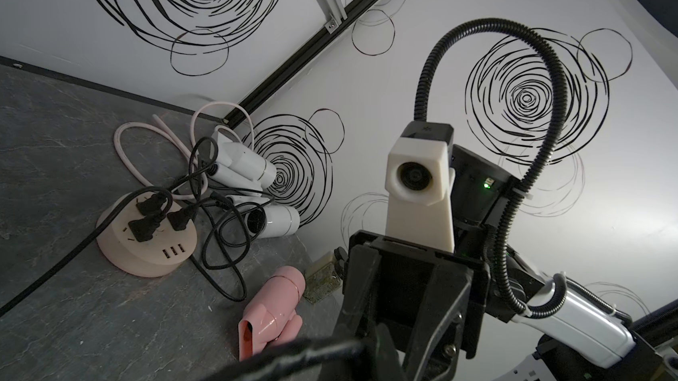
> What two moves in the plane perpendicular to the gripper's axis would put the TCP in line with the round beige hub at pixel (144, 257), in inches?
It's 10.2 inches left and 5.2 inches down in the gripper's frame.
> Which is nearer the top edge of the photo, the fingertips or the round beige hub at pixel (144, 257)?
The round beige hub at pixel (144, 257) is closer to the top edge than the fingertips.
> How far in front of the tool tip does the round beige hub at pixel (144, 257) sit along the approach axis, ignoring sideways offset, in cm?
Roughly 18.7 centimeters ahead of the tips.
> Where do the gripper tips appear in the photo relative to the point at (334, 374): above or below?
The gripper tips appear above the point at (334, 374) in the photo.
